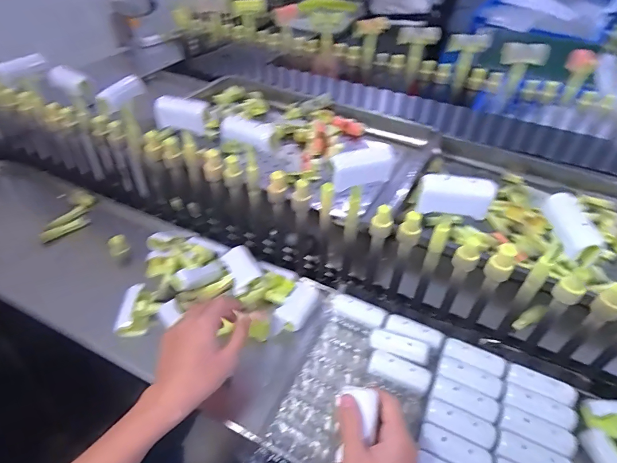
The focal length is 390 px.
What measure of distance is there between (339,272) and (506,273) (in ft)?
0.84

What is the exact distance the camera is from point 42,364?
33.04 inches

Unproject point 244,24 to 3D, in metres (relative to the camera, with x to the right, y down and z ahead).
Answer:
(-0.174, -0.562, 1.070)

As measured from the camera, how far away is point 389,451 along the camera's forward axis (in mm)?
374

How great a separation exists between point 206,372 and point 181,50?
1.34 m

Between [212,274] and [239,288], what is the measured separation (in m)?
0.06

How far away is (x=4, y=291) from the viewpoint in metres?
0.58

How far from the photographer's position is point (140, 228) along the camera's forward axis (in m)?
0.68

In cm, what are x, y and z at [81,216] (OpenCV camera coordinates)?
(-40.7, -2.7, 70.4)

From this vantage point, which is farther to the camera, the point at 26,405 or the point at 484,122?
the point at 484,122

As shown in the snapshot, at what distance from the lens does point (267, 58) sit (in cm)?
118.5

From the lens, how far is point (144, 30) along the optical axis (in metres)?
1.29

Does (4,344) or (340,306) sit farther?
(4,344)

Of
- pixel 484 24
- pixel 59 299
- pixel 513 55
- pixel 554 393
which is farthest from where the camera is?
pixel 484 24

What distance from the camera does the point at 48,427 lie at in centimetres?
84.5

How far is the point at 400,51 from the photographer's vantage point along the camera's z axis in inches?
38.21

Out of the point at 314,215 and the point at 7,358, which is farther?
the point at 7,358

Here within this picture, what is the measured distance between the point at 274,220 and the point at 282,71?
0.75 metres

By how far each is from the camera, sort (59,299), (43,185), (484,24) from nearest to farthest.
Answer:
(59,299), (43,185), (484,24)

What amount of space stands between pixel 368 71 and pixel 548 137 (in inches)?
18.59

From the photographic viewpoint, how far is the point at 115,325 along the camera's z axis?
0.54m

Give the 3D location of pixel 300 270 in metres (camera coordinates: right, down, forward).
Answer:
(-0.014, 0.066, 0.672)

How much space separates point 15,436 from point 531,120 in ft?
4.43
